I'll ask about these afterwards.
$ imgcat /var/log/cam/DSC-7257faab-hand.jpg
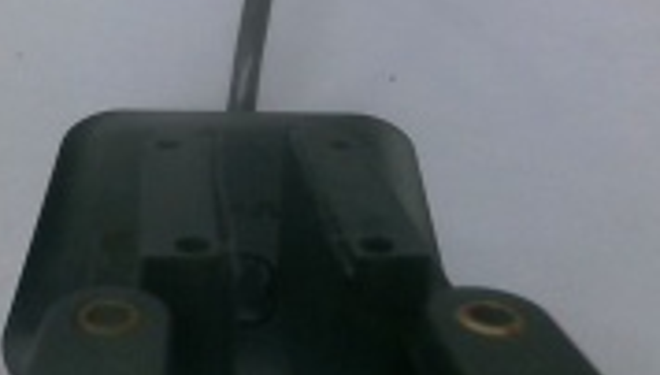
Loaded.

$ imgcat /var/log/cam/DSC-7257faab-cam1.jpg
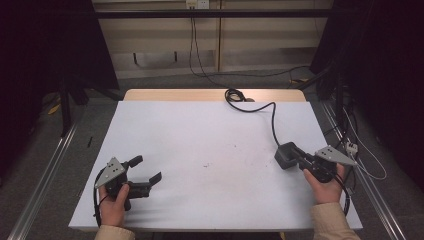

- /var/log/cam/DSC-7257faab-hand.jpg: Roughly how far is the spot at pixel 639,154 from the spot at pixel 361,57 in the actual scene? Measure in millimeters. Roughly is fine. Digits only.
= 84
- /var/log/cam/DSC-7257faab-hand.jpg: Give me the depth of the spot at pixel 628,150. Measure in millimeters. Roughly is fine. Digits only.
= 240
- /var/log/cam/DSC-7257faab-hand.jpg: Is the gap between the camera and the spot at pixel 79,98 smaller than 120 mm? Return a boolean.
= False
